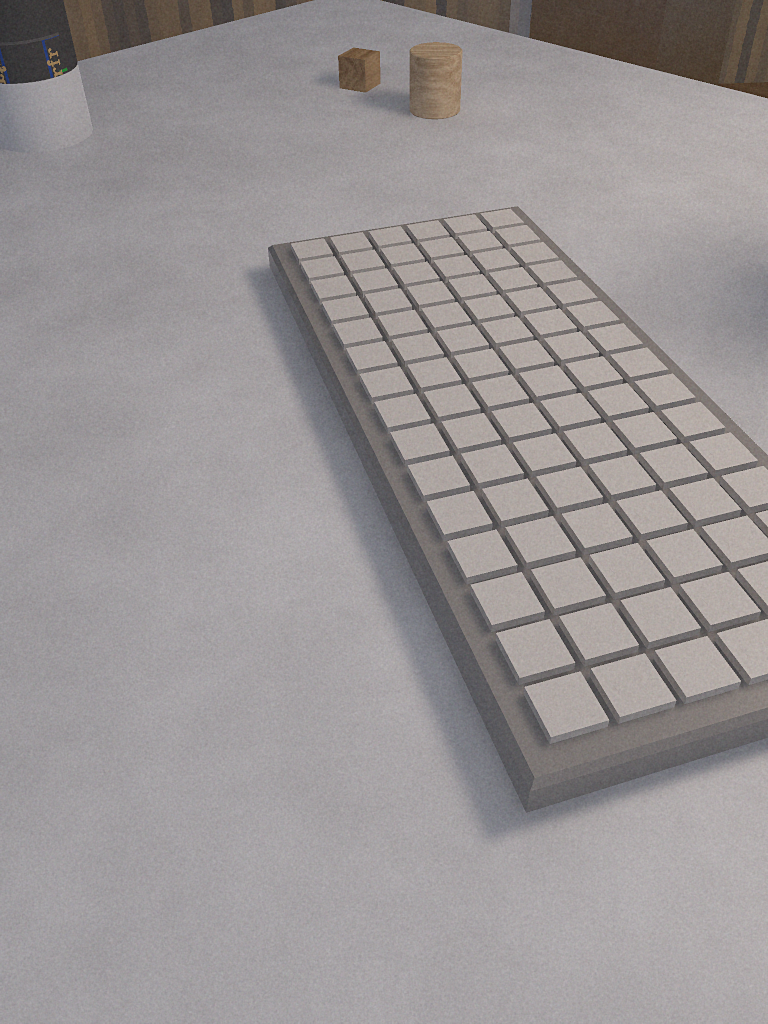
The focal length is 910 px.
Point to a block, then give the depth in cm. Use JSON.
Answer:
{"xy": [359, 69], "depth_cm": 61.7}

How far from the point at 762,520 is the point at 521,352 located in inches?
4.55

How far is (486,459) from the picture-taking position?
0.996 ft

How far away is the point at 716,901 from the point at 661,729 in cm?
4.1

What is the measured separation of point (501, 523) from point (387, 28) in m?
0.607

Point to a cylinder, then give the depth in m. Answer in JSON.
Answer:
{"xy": [435, 80], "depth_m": 0.568}

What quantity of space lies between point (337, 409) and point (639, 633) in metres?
0.152

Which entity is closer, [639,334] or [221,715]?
[221,715]

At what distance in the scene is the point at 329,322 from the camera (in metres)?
0.376

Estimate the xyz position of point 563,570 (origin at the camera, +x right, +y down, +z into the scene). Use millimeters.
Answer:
(53, 17, 265)

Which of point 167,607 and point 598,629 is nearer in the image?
point 598,629

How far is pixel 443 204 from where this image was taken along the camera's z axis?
1.609 feet

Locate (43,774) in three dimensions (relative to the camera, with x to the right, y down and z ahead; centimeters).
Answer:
(-9.0, 6.9, 23.8)

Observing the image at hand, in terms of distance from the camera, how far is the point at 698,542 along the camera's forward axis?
27.3 centimetres

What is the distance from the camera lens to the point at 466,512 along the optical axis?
11.20 inches

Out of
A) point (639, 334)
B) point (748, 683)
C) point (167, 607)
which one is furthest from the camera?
point (639, 334)

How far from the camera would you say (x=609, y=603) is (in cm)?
25.6

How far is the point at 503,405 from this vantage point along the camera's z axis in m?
0.327

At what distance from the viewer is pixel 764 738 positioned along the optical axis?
24.0 cm
